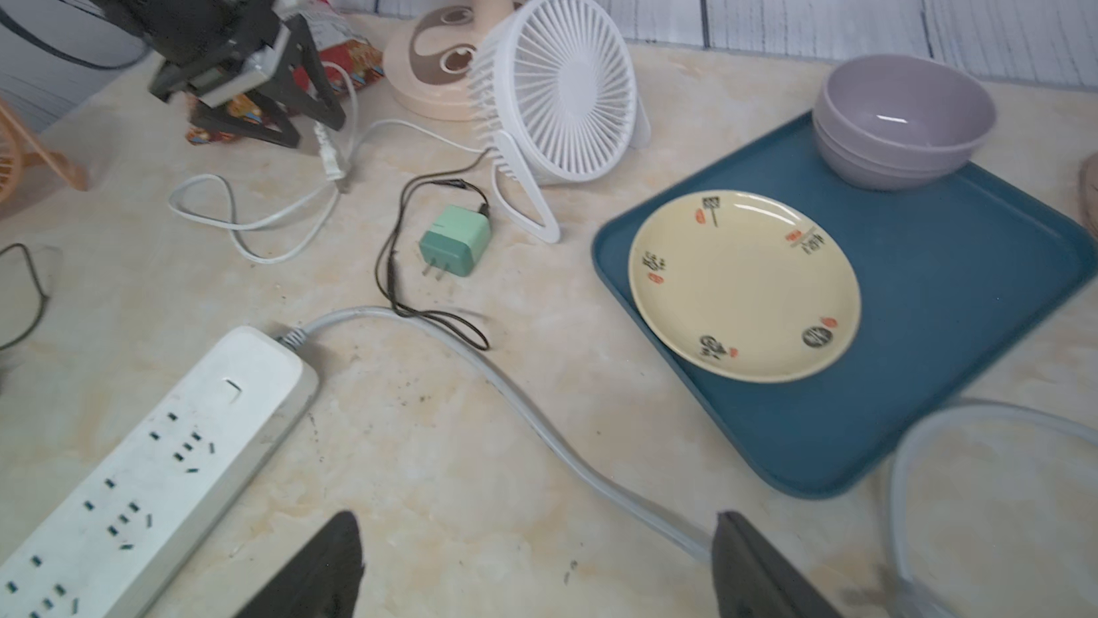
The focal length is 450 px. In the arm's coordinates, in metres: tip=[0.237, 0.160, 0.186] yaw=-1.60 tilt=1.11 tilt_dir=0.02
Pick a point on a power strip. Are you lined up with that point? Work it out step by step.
Power strip: at (135, 482)
Where the gripper would land if lowered straight down: (577, 573)
Offset right in the image ~ -0.244 m
Offset up in the image ~ 0.038 m
Image right, in the arm's axes = (cos(yaw), sin(yaw)) = (cos(-1.60), sin(-1.60)) = (-0.029, -1.000)
Image up, in the arm's axes = (-sin(yaw), cos(yaw)) = (1.000, -0.029)
Move = offset right * image right + offset up * image up = -0.244 * (-0.029, -1.000) + 0.038 * (1.000, -0.029) = (0.045, 0.243) m
Target = tip + move = (0.237, 0.160) + (0.045, 0.243) = (0.282, 0.403) m
Length of the move = sqrt(0.045**2 + 0.243**2) = 0.247 m
Lined up (within 0.02 m)? 0.247 >= 0.02, so no
